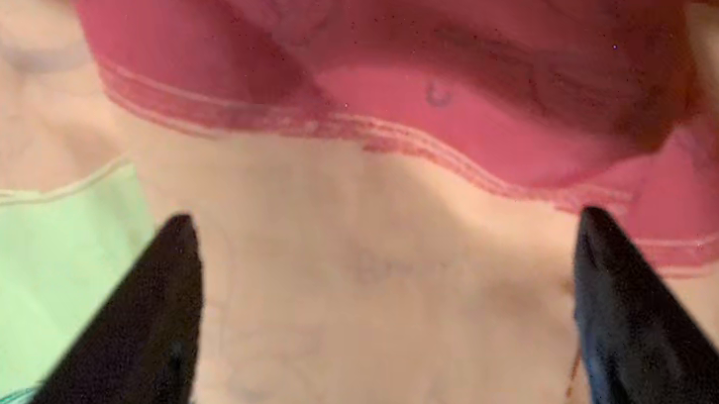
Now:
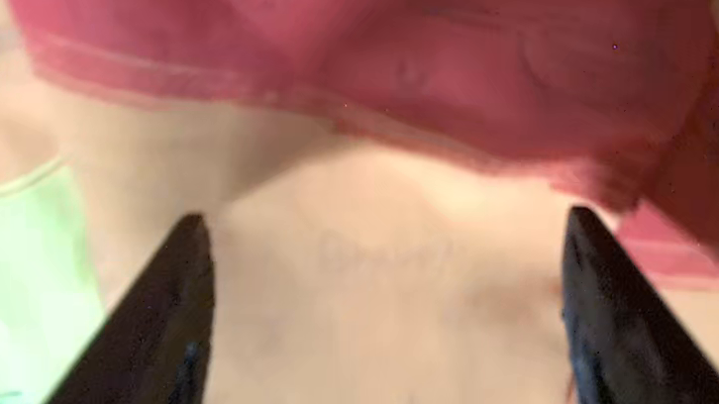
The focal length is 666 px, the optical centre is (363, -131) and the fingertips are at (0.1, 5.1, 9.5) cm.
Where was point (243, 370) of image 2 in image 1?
[287, 368]
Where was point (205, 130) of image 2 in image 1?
[252, 156]
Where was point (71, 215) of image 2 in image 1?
[127, 215]
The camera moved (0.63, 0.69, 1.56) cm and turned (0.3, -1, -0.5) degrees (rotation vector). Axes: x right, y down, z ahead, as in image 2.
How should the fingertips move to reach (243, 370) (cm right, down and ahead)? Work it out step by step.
In image 1: (287, 368)
Lens distortion: small
With the camera's turn undone = (287, 368) rotated by (-0.3, 1, 0.5) degrees = (294, 372)
Shift in x = 294 − 243 = 51 px
Pixels from centre = 294 − 363 = -69 px
Depth = (focal length × move right − pixels from centre × move ahead) ÷ shift = (666 × 0.63 − (-69) × 1.56) ÷ 51 = (419.58 − (-107.64)) ÷ 51 = 527.22 ÷ 51 = 10.3 cm
Right of the camera ≈ -1.9 cm
Down from the camera ≈ 7.2 cm
From the fingertips = (right, down, depth) − fingertips = (-1.9, 7.2, 10.3) − (0.1, 5.1, 9.5) = (-2.0, 2.1, 0.8) cm
Would the fingertips close on that exact spot? no
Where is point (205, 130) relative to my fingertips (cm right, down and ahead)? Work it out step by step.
In image 1: (252, 156)
Lens distortion: small
With the camera's turn undone = (252, 156) rotated by (-0.3, 1, 0.5) degrees = (261, 158)
Shift in x = 261 − 205 = 56 px
Pixels from centre = 261 − 363 = -102 px
Depth = (focal length × move right − pixels from centre × move ahead) ÷ shift = (666 × 0.63 − (-102) × 1.56) ÷ 56 = (419.58 − (-159.12)) ÷ 56 = 578.7 ÷ 56 = 10.3 cm
Right of the camera ≈ -2.5 cm
Down from the camera ≈ 3.8 cm
From the fingertips = (right, down, depth) − fingertips = (-2.5, 3.8, 10.3) − (0.1, 5.1, 9.5) = (-2.6, -1.3, 0.8) cm
Would the fingertips close on that exact spot? maybe
